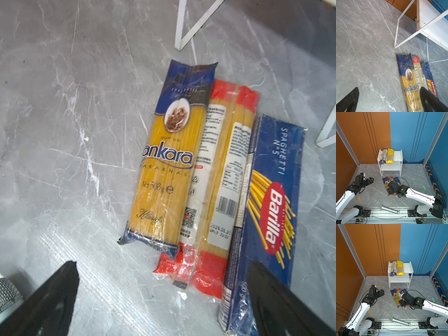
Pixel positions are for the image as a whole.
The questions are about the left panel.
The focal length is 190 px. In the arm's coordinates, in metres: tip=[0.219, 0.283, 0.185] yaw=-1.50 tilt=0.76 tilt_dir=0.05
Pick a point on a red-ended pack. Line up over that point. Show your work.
Red-ended pack: at (223, 162)
Spot straight below the gripper: (161, 242)
Error right in the image ≈ 0.085 m
Error up in the image ≈ 0.095 m
Image right, in the arm's axes = (cos(yaw), sin(yaw)) = (cos(-1.50), sin(-1.50)) = (0.071, -0.997)
Image up, in the arm's axes = (-sin(yaw), cos(yaw)) = (0.997, 0.071)
Move = error right · image right + error up · image up = 0.085 · (0.071, -0.997) + 0.095 · (0.997, 0.071) = (0.101, -0.078) m
Goal = tip + move = (0.219, 0.283) + (0.101, -0.078) = (0.320, 0.205) m
Distance to move = √(0.101² + (-0.078)²) = 0.128 m
Lined up to begin with (within 0.02 m)? 0.128 ≥ 0.02, so no
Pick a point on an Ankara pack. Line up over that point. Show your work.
Ankara pack: at (168, 162)
Spot straight below the gripper: (161, 242)
Error right in the image ≈ 0.009 m
Error up in the image ≈ 0.093 m
Image right, in the arm's axes = (cos(yaw), sin(yaw)) = (cos(-1.50), sin(-1.50)) = (0.071, -0.997)
Image up, in the arm's axes = (-sin(yaw), cos(yaw)) = (0.997, 0.071)
Move = error right · image right + error up · image up = 0.009 · (0.071, -0.997) + 0.093 · (0.997, 0.071) = (0.093, -0.002) m
Goal = tip + move = (0.219, 0.283) + (0.093, -0.002) = (0.312, 0.281) m
Distance to move = √(0.093² + (-0.002)²) = 0.093 m
Lined up to begin with (within 0.02 m)? 0.093 ≥ 0.02, so no
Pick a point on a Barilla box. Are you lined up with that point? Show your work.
Barilla box: at (275, 189)
Spot straight below the gripper: (161, 242)
Error right in the image ≈ 0.148 m
Error up in the image ≈ 0.059 m
Image right, in the arm's axes = (cos(yaw), sin(yaw)) = (cos(-1.50), sin(-1.50)) = (0.071, -0.997)
Image up, in the arm's axes = (-sin(yaw), cos(yaw)) = (0.997, 0.071)
Move = error right · image right + error up · image up = 0.148 · (0.071, -0.997) + 0.059 · (0.997, 0.071) = (0.069, -0.143) m
Goal = tip + move = (0.219, 0.283) + (0.069, -0.143) = (0.288, 0.140) m
Distance to move = √(0.069² + (-0.143)²) = 0.159 m
Lined up (within 0.02 m)? 0.159 ≥ 0.02, so no
